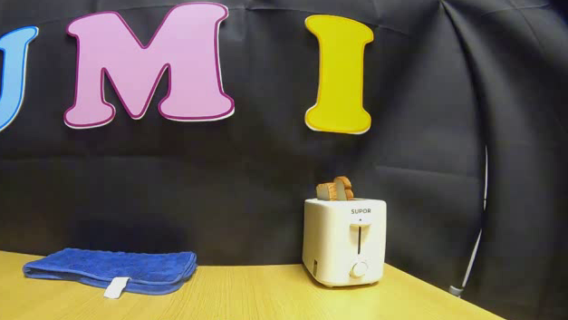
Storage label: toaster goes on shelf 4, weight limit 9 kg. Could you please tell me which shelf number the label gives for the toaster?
The label says the toaster goes on shelf 4.
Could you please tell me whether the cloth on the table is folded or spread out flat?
The cloth is folded.
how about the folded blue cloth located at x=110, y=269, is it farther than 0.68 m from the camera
No.
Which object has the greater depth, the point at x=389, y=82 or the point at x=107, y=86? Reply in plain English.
The point at x=389, y=82 lies farther out.
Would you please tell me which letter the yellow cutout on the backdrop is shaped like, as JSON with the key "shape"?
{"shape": "letter I"}
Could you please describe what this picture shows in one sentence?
A folded blue cloth and a white toaster with bread-like pieces sticking out of the top sit on a light wooden table, in front of a black backdrop with large colourful letters.
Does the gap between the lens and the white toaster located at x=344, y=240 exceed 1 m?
No.
